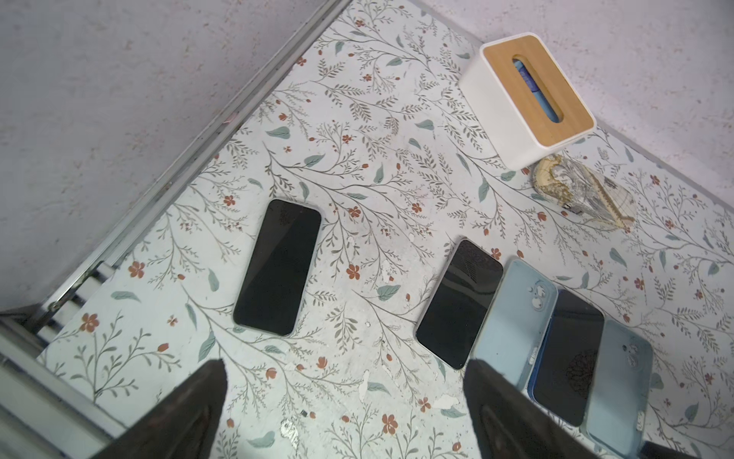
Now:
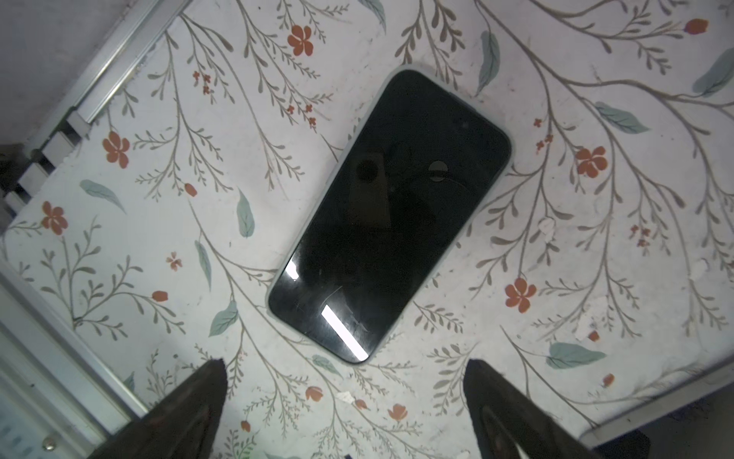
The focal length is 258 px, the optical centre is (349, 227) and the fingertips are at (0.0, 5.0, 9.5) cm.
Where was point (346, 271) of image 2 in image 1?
[270, 287]
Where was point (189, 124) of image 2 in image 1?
[178, 246]
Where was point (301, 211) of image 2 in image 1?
[242, 268]
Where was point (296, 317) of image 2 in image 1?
[250, 320]
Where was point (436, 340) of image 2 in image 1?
[326, 309]
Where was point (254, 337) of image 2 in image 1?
[227, 350]
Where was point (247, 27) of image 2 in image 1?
[204, 201]
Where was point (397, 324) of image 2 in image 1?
[304, 307]
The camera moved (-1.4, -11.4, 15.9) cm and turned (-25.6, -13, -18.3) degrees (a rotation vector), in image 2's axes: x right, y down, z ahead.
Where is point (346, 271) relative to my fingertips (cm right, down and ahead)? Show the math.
In image 1: (270, 287)
Lens distortion: small
Without the rotation = (270, 287) rotated by (25.6, 13, 18.3) degrees = (334, 153)
Shift in y = 153 − 271 = -118 px
Pixels from centre = 153 − 227 = -74 px
Depth = (focal length × move down − pixels from centre × move ahead) / shift = (258 × (-11.4) − (-74) × 15.9) / (-118) = (-2941.2 − (-1176.6)) / (-118) = -1764.6 / (-118) = 15.0 cm
Right of the camera = (x − centre x) × depth / focal length = (346 − 349) × 15.0 / 258 = -0.2 cm
Down from the camera = (y − centre y) × depth / focal length = (271 − 227) × 15.0 / 258 = 2.6 cm
Offset = (right, down, depth) − fingertips = (-0.2, 2.6, 15.0) − (0.0, 5.0, 9.5) = (-0.2, -2.4, 5.5) cm
Between the fingers? no
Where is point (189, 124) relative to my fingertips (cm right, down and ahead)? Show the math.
In image 1: (178, 246)
Lens distortion: small
Without the rotation = (178, 246) rotated by (25.6, 13, 18.3) degrees = (260, 85)
Shift in x = 260 − 189 = 71 px
Pixels from centre = 260 − 349 = -89 px
Depth = (focal length × move right − pixels from centre × move ahead) / shift = (258 × (-1.4) − (-89) × 15.9) / 71 = (-361.2 − (-1415.1)) / 71 = 1053.9 / 71 = 14.8 cm
Right of the camera ≈ -9.2 cm
Down from the camera ≈ -5.6 cm
Offset = (right, down, depth) − fingertips = (-9.2, -5.6, 14.8) − (0.0, 5.0, 9.5) = (-9.2, -10.6, 5.3) cm
Between the fingers? no
